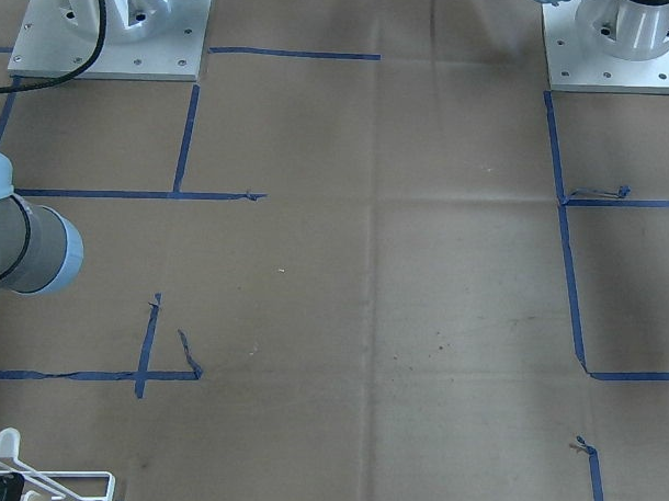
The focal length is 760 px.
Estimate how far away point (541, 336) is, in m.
0.89
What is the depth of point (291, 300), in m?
0.90
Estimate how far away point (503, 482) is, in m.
0.80
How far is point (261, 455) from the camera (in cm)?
80.3
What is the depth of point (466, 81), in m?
1.08
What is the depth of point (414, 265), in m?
0.93
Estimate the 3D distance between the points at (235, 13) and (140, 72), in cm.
17.0
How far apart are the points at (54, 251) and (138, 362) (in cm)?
24.6
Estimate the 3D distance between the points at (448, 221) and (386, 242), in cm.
8.1
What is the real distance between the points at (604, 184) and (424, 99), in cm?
27.5
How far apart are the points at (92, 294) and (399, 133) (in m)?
0.43
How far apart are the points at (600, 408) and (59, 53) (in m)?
0.85
